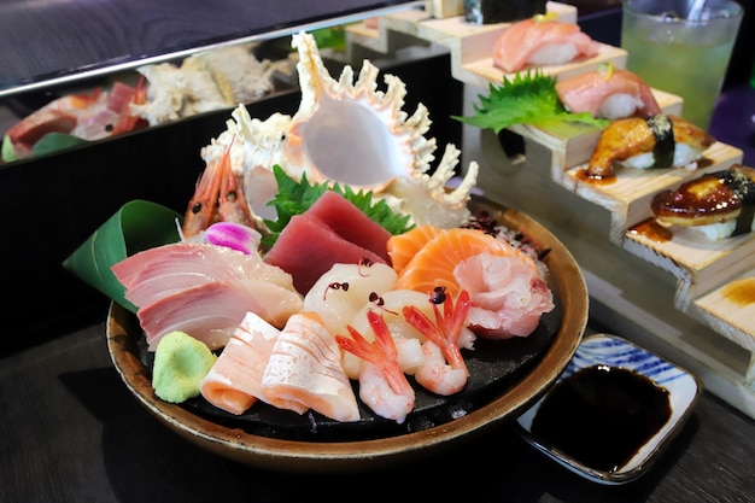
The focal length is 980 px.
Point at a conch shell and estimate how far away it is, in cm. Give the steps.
Pixel: (346, 144)
Opposite edges: (233, 117), (477, 175)
Apparent size = √((477 − 233)² + (175 − 117)²) = 251 px
Real size ≈ 14.1 cm
Depth = focal length × real size ÷ apparent size = 980 × 14.1 ÷ 251 = 55.1 cm
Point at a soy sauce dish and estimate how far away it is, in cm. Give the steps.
Pixel: (610, 409)
Opposite edges: (531, 443), (692, 375)
Apparent size = √((692 − 531)² + (443 − 375)²) = 175 px
Real size ≈ 8.9 cm
Depth = focal length × real size ÷ apparent size = 980 × 8.9 ÷ 175 = 49.8 cm
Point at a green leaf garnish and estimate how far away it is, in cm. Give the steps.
Pixel: (312, 192)
Opposite edges: (270, 200), (410, 216)
Apparent size = √((410 − 270)² + (216 − 200)²) = 141 px
Real size ≈ 7.6 cm
Depth = focal length × real size ÷ apparent size = 980 × 7.6 ÷ 141 = 52.8 cm
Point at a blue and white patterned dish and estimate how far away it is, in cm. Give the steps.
Pixel: (636, 363)
Opposite edges: (551, 457), (674, 366)
Apparent size = √((674 − 551)² + (457 − 366)²) = 153 px
Real size ≈ 8.0 cm
Depth = focal length × real size ÷ apparent size = 980 × 8.0 ÷ 153 = 51.2 cm
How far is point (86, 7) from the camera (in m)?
0.60
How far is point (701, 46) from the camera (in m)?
0.71
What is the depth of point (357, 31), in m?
0.65
